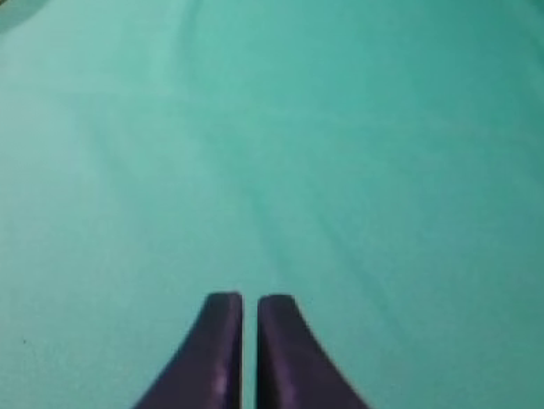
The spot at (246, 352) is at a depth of 27.8 cm.
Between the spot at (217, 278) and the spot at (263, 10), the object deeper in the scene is the spot at (263, 10).
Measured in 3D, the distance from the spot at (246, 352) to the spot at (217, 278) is 4.0 cm.
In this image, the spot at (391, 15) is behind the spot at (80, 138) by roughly 12.5 cm.
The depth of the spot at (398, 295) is 30.6 cm.
